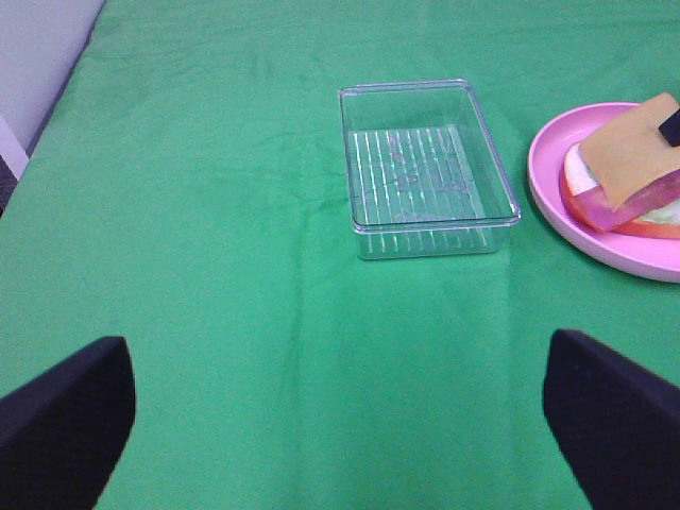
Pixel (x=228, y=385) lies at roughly 379 millimetres from the camera.
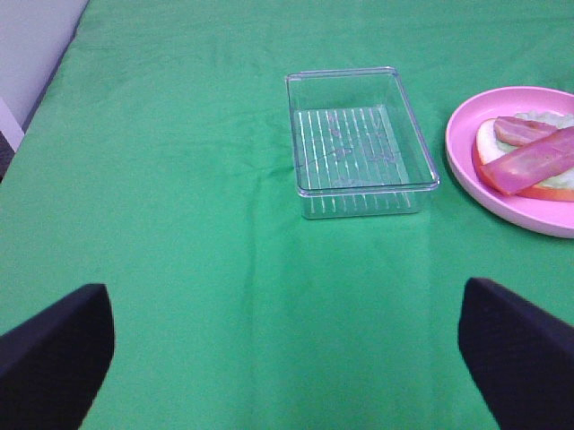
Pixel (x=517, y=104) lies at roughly 532 millimetres from the camera.
